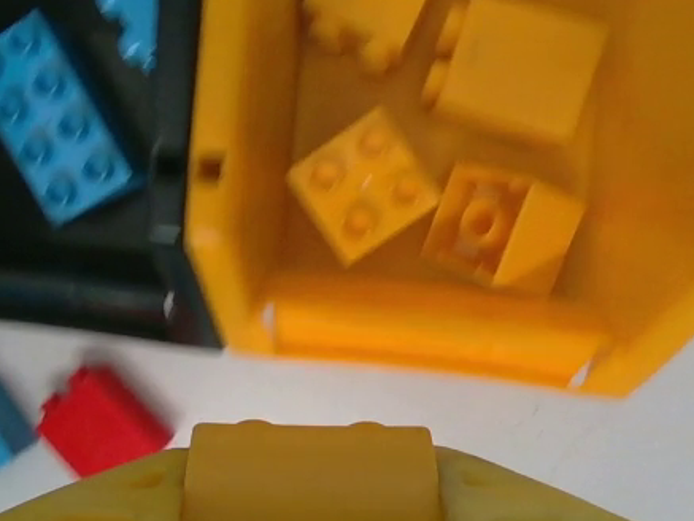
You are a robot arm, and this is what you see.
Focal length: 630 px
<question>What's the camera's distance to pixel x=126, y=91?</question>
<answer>~215 mm</answer>
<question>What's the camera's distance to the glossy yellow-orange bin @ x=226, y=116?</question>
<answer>~138 mm</answer>
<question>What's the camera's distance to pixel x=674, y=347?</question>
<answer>~160 mm</answer>
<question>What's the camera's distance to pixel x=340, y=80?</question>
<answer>~210 mm</answer>
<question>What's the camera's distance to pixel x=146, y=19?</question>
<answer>~182 mm</answer>
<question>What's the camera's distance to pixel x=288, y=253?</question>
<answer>~214 mm</answer>
